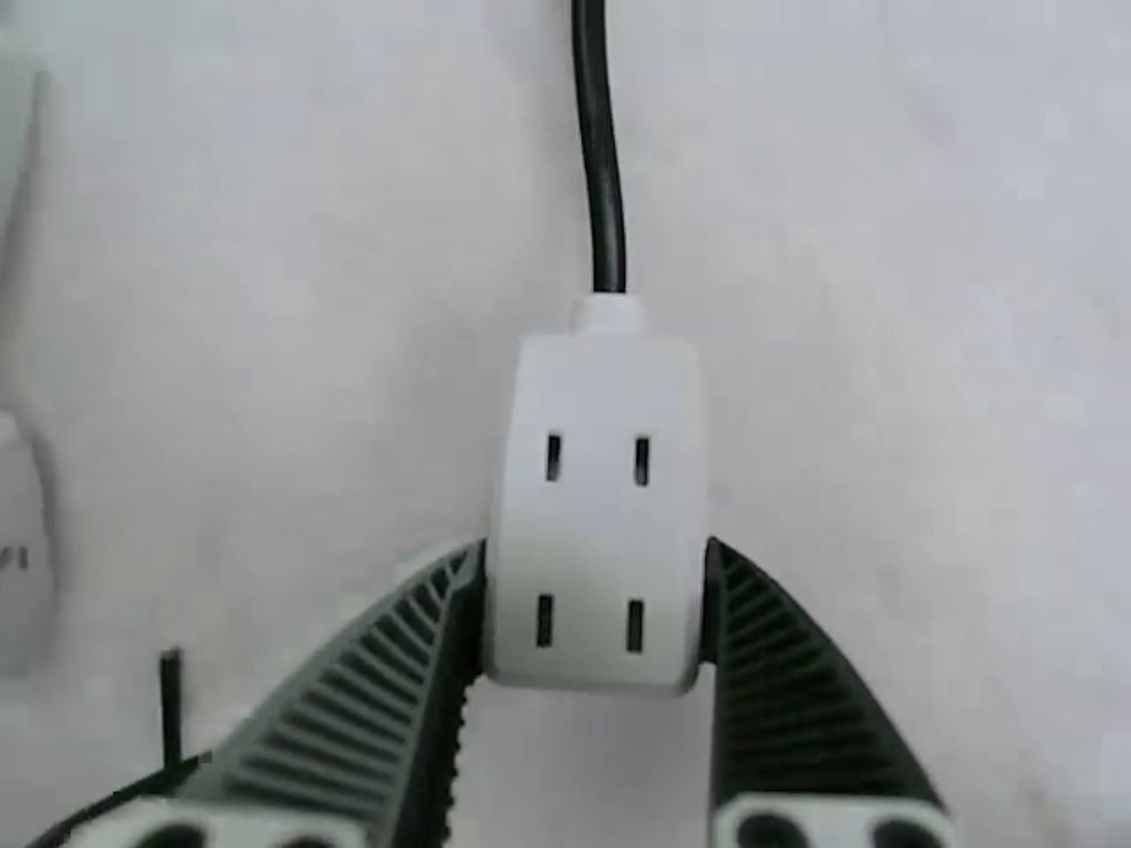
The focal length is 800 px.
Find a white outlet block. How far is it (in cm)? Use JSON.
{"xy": [596, 479], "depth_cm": 11.4}
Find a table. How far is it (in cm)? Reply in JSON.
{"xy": [919, 265], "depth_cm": 13.7}
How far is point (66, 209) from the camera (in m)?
0.136
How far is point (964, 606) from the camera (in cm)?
16.1
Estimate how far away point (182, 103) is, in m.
0.130
